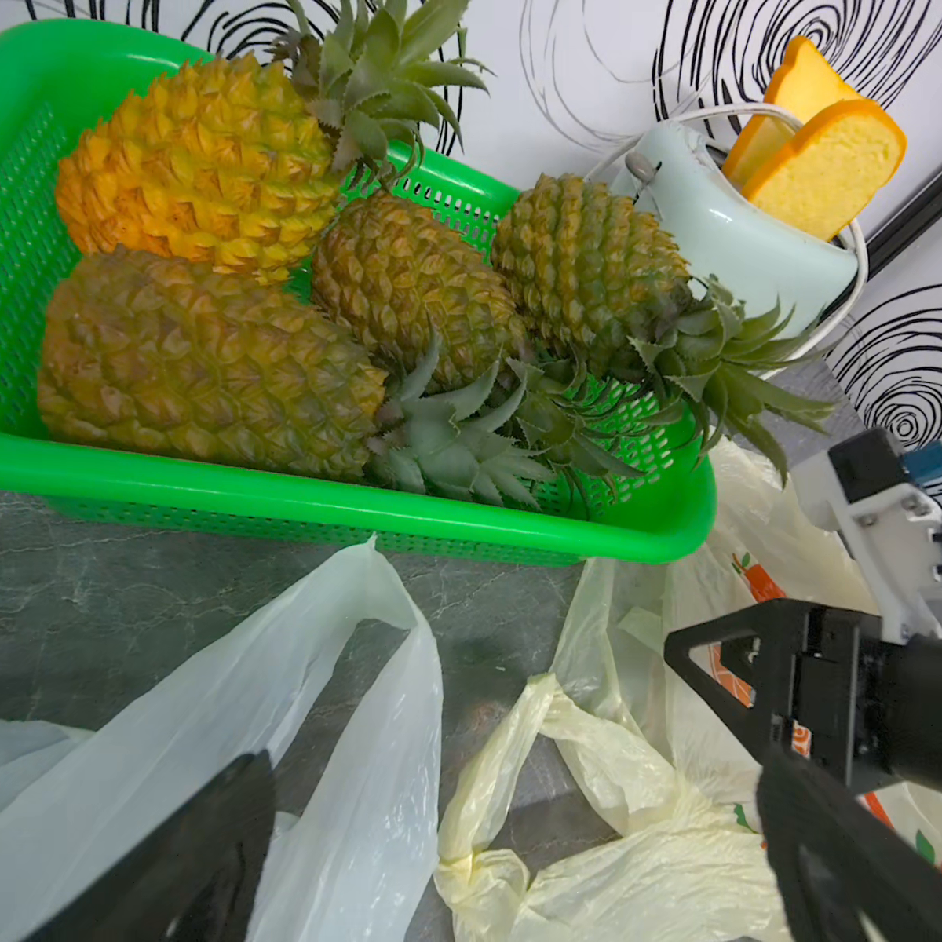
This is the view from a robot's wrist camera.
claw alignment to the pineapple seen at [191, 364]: Left: 12.0 cm, then up: 3.4 cm.
